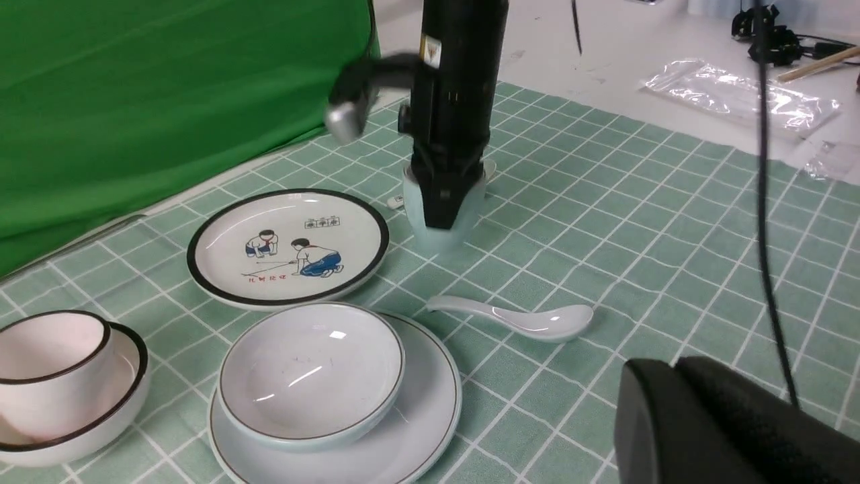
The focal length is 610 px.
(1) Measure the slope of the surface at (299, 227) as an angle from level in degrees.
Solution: 1
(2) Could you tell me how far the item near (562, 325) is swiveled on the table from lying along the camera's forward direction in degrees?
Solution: 77
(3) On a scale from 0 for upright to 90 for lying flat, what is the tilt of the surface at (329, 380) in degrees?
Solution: 85
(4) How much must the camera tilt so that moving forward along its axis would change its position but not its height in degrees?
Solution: 36
